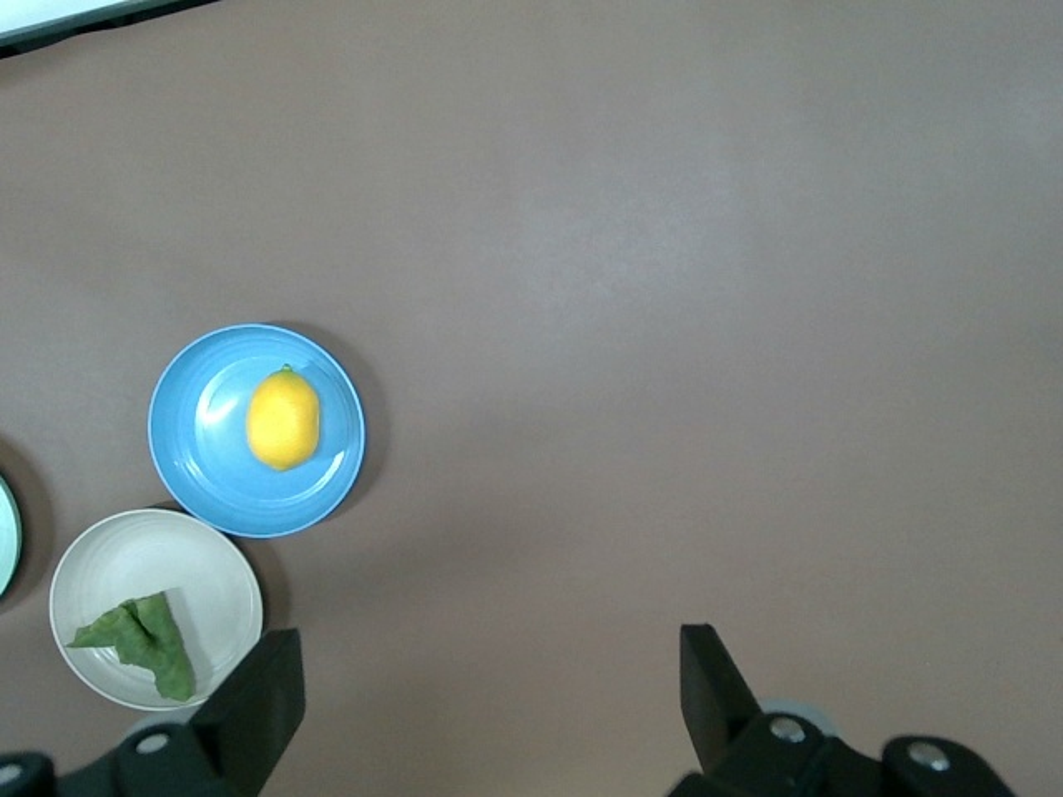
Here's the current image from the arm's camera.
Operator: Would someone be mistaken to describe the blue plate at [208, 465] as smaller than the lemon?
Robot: Yes
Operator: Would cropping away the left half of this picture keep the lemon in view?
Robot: No
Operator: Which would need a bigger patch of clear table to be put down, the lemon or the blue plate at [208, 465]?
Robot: The blue plate
